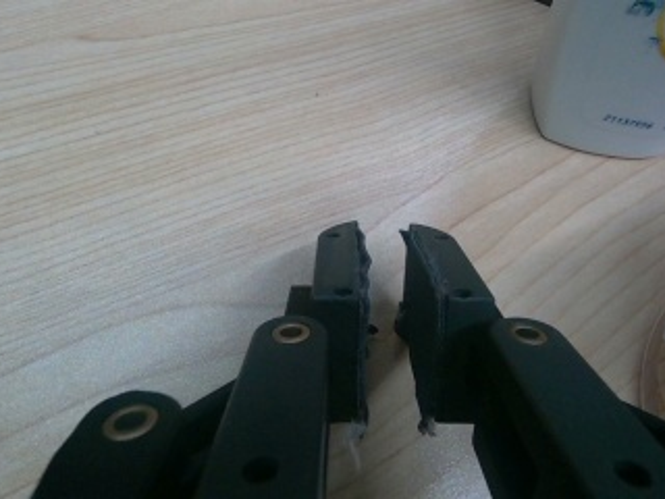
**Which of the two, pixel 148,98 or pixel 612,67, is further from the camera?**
pixel 148,98

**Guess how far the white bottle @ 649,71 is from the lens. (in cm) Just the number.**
11.1

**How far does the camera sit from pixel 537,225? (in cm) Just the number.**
12.6

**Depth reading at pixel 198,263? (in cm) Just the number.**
11.4

